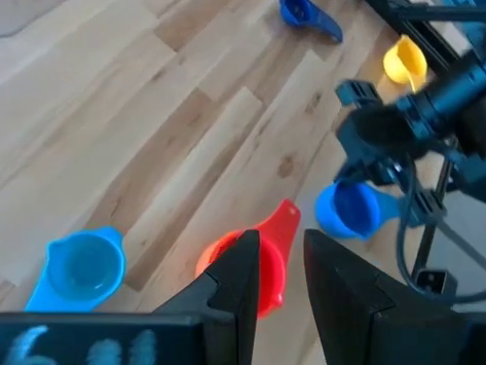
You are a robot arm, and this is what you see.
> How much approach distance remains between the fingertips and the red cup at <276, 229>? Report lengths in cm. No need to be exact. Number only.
20
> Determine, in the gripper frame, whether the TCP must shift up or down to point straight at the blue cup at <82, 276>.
down
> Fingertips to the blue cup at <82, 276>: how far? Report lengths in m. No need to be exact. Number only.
0.26
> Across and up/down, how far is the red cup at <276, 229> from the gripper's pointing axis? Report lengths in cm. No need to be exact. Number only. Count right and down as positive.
(1, 10)
